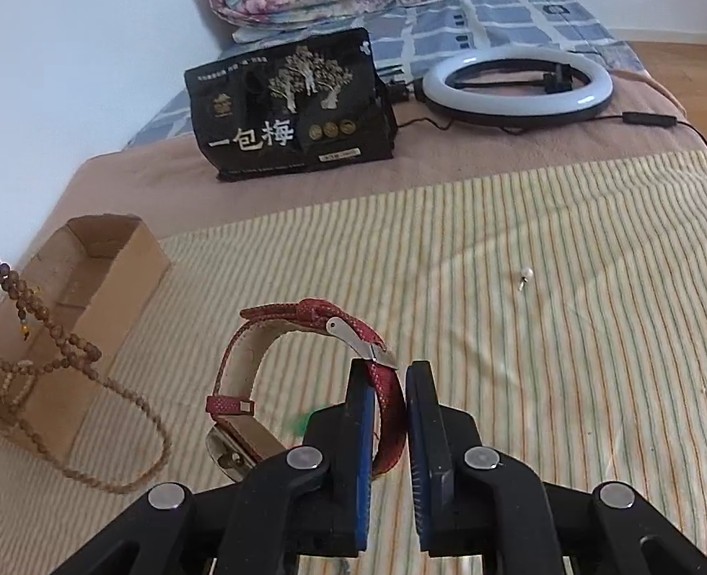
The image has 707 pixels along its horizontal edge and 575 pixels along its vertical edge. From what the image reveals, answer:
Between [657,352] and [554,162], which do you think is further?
[554,162]

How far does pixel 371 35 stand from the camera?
0.882 meters

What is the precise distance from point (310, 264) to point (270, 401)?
0.133 metres

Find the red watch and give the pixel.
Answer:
(299, 331)

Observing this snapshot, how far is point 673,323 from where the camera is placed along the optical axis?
0.254 m

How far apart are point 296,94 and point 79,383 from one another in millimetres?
370

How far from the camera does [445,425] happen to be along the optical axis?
9.3 cm

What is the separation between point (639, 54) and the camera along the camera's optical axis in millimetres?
1216

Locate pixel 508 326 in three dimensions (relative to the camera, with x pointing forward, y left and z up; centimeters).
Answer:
(29.6, -10.7, -2.8)

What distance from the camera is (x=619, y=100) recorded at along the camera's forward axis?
447 mm

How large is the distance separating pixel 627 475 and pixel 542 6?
1036 mm

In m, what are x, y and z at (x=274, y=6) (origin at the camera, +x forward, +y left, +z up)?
(1.024, 0.228, 0.756)

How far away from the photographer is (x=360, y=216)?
0.419m

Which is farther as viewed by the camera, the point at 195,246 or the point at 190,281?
the point at 195,246

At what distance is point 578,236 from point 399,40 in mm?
682

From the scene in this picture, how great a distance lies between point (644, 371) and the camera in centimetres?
24.1

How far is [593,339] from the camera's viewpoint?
26.8cm

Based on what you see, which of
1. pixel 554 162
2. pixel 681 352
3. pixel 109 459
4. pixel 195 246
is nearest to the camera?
pixel 681 352
